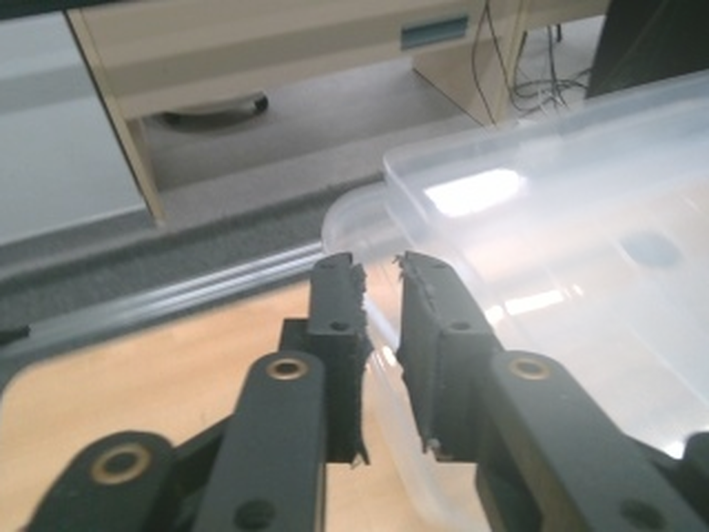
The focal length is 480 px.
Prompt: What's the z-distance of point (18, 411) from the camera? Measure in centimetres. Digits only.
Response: 33.4

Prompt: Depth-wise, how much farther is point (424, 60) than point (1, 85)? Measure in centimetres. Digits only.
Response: 95.4

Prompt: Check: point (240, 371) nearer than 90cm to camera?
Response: yes

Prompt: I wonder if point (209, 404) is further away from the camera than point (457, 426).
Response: yes

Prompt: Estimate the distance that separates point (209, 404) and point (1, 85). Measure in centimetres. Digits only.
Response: 104.7

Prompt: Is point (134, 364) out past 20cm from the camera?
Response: yes

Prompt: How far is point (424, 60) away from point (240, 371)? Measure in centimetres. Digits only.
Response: 185.9

